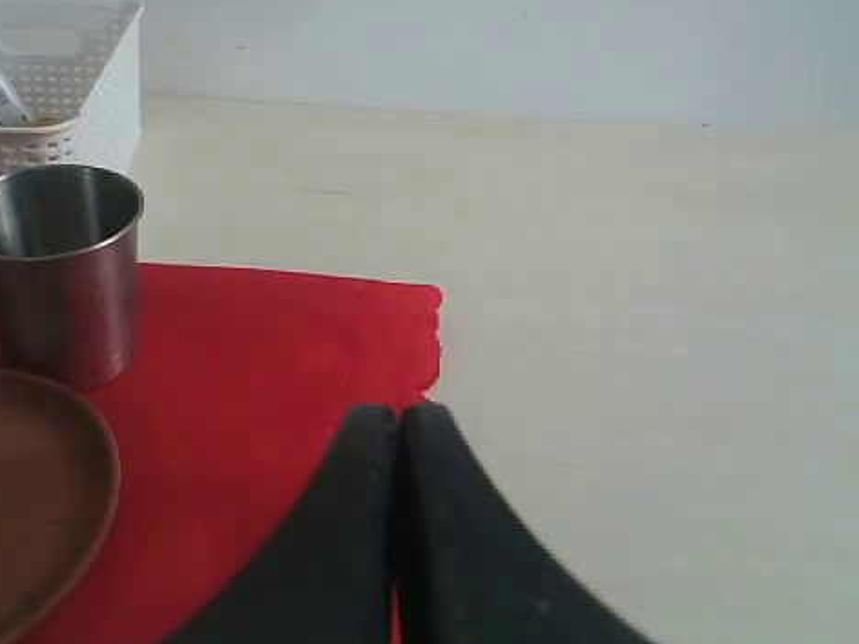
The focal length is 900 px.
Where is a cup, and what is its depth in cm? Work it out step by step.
Location: (44, 232)
Edges: (38, 373), (47, 165)
Size in pixels = sqrt((47 - 38)^2 + (373 - 165)^2) = 208 px
Actual size: about 9.3 cm
Depth = focal length * actual size / size in pixels = 900 * 9.3 / 208 = 40.2 cm
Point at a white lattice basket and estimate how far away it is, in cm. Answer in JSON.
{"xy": [64, 50], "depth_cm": 62.3}
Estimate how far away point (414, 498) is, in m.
0.093
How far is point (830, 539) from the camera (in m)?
0.360
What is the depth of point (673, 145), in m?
0.664
